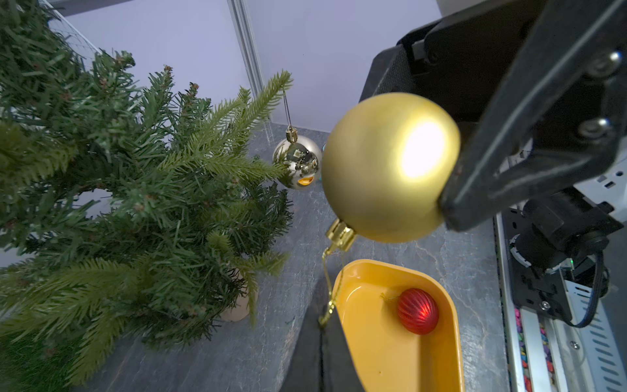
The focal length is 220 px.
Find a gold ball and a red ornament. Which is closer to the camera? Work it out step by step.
Gold ball: at (393, 143), depth ≈ 6.9 cm
Red ornament: at (416, 309), depth ≈ 31.3 cm
Depths: 6.9 < 31.3
Answer: gold ball
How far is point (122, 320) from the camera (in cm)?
18.0
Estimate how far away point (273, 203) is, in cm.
26.8
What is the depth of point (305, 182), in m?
0.252
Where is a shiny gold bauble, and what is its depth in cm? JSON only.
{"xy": [299, 154], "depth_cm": 24.0}
